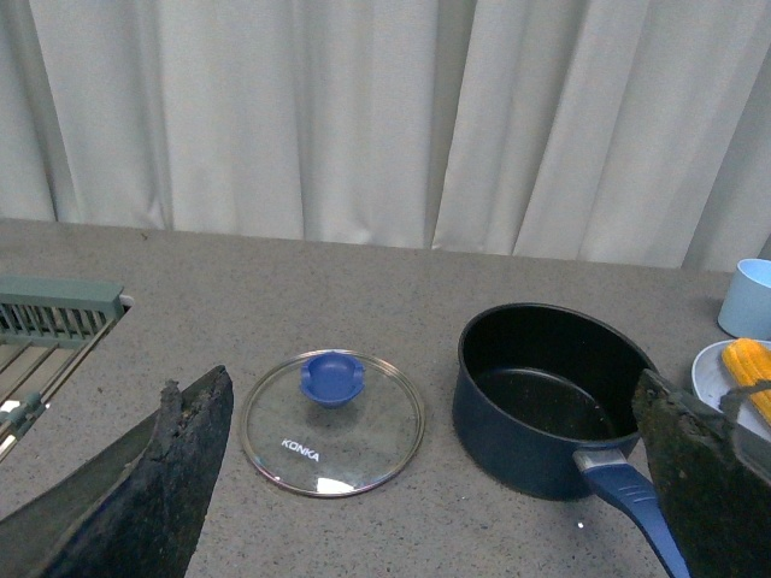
how much left or right till im lined up with the pot located at <547, 376>
A rough figure will do. Tell me briefly.

Roughly 160 millimeters right for the pot located at <547, 376>.

Forward distance along the approach axis, fingertips to the pot located at <547, 376>? A rough figure will do. Tell me briefly.

313 millimeters in the pointing direction.

